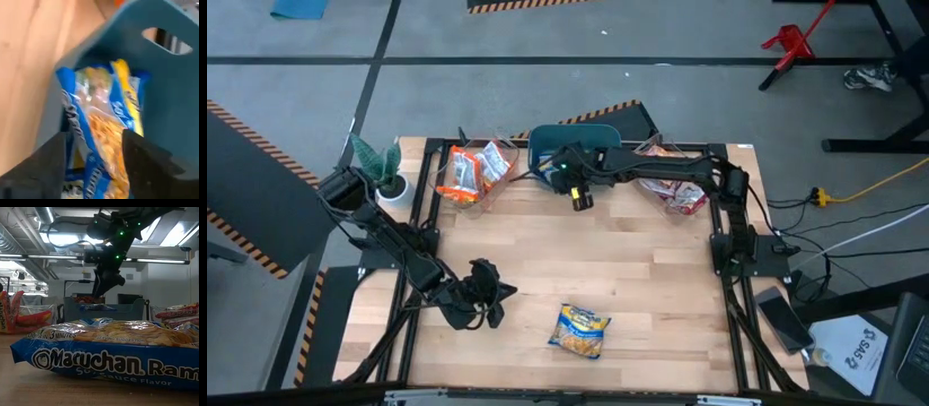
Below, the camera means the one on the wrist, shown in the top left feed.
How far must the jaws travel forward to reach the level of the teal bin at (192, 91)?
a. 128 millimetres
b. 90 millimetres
a

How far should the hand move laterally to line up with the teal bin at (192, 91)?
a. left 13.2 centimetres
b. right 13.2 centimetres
b

